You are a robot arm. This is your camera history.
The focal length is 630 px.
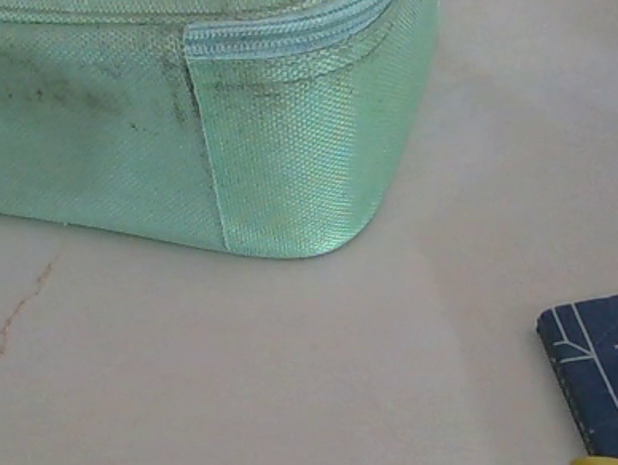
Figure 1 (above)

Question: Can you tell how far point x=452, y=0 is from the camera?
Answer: Approx. 0.357 m

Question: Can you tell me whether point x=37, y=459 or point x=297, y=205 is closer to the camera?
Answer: Point x=37, y=459

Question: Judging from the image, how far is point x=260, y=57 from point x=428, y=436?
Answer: Approx. 0.113 m

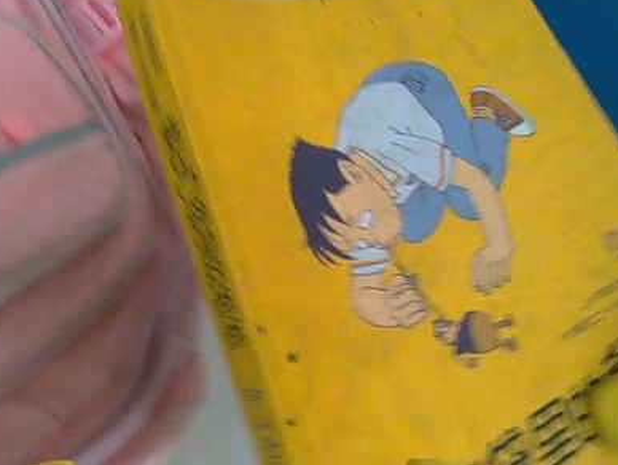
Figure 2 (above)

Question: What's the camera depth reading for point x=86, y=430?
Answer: Approx. 0.248 m

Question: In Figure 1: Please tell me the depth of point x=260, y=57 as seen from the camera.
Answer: Approx. 0.169 m

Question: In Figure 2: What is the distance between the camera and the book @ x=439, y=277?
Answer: Approx. 0.174 m

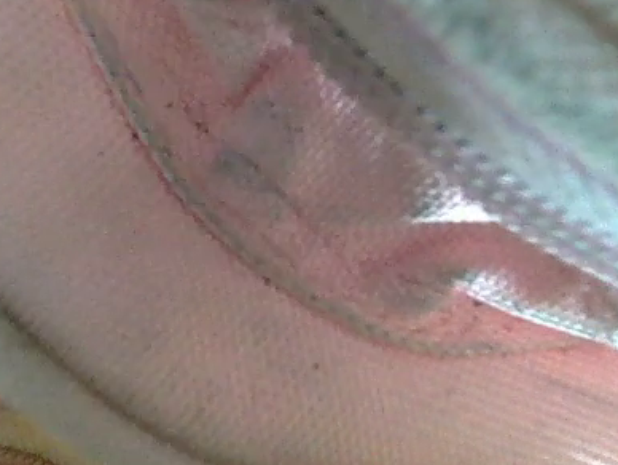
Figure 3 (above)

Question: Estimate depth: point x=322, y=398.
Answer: Approx. 0.066 m

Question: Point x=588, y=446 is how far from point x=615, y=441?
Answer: Approx. 0.003 m

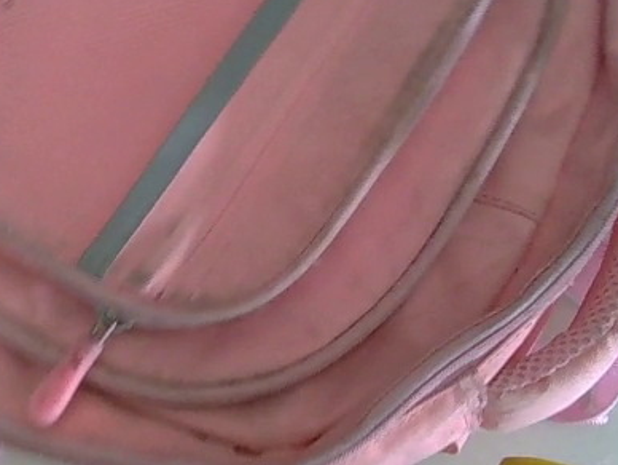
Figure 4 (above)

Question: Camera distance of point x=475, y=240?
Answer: Approx. 0.211 m

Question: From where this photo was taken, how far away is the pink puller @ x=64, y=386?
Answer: Approx. 0.186 m

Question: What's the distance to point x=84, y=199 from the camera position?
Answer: Approx. 0.198 m

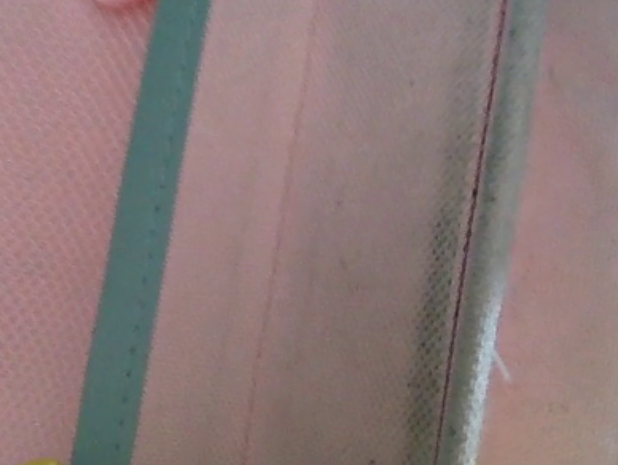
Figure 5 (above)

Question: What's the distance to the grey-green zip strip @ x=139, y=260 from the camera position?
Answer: Approx. 0.098 m

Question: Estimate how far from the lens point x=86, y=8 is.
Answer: Approx. 0.125 m

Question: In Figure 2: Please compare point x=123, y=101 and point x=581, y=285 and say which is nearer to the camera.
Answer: Point x=581, y=285

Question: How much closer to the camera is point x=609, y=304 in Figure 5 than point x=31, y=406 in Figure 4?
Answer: 0.078 m

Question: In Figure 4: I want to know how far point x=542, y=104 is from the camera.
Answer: Approx. 0.227 m

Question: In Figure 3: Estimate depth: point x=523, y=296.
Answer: Approx. 0.069 m

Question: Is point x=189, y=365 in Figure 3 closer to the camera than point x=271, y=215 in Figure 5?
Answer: Yes

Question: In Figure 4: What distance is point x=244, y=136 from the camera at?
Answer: Approx. 0.206 m

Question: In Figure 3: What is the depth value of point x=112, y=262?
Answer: Approx. 0.064 m

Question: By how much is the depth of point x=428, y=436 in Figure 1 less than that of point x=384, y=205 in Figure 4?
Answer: 0.033 m

